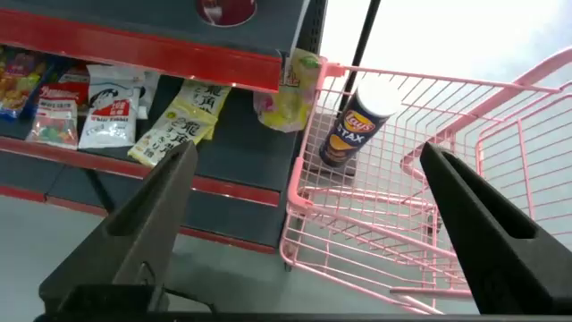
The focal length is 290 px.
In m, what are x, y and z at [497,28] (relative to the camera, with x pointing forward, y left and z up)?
(1.684, -1.217, 0.774)

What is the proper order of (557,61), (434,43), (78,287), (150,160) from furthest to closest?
(434,43) → (150,160) → (557,61) → (78,287)

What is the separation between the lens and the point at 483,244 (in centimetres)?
8.2

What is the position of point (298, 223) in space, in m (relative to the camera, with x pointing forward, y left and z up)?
(1.076, -0.047, -0.221)

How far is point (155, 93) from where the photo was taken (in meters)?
0.78

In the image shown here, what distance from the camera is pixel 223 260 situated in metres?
1.10

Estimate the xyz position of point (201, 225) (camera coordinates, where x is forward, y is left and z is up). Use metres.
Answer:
(1.038, 0.295, -0.222)

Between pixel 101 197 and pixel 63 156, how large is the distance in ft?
1.25

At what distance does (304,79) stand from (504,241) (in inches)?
23.51

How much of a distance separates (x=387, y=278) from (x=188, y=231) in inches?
28.92

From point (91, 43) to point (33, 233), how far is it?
1.14 m

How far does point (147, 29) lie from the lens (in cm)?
30.7

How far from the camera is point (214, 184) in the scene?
0.70m

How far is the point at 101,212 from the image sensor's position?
1087mm

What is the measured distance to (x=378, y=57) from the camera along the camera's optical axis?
154.1 cm

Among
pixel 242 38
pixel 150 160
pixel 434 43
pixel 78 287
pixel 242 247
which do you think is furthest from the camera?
pixel 434 43

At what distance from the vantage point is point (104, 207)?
1.06m

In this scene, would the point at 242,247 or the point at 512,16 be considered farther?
the point at 512,16

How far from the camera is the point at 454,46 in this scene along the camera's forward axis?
160.5 centimetres

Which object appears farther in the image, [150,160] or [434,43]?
[434,43]

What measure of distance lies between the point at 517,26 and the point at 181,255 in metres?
2.15

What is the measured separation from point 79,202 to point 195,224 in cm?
43.9

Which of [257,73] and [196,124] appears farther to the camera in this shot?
[196,124]
